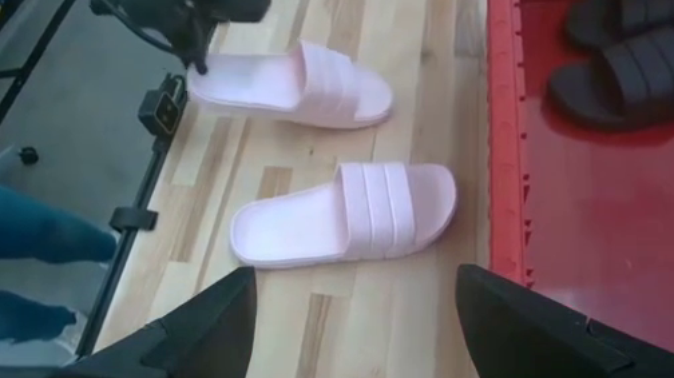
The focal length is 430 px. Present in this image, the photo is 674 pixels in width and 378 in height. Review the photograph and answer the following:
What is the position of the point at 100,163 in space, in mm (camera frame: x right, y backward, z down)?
(-930, -1668, -100)

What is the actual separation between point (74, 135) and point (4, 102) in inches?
19.47

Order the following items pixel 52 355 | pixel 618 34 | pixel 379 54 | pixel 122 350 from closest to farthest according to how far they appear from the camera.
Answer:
pixel 122 350 → pixel 618 34 → pixel 379 54 → pixel 52 355

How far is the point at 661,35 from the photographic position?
47.3cm

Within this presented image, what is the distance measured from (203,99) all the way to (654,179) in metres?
0.49

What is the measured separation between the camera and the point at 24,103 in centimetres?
190.7

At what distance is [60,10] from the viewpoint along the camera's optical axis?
2209mm

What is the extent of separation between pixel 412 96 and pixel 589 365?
1.739 ft

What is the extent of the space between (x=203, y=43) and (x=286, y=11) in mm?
231

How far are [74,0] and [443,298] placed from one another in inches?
101.11

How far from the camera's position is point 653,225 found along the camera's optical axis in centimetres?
44.1

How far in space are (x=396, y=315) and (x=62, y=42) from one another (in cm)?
232.2

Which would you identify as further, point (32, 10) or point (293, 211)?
point (32, 10)

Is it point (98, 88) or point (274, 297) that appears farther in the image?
point (98, 88)

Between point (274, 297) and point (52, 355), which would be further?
point (52, 355)

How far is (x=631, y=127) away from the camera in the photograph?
1.600 ft

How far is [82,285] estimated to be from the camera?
1436 millimetres

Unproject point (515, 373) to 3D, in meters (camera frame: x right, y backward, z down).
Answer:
(0.033, -0.081, 0.034)

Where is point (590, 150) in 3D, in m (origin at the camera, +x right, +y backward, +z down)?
(0.277, -0.490, -0.042)

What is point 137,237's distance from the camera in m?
0.52

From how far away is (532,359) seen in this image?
7.6 centimetres

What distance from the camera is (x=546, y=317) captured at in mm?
76

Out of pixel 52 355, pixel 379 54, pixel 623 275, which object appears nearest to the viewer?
pixel 623 275
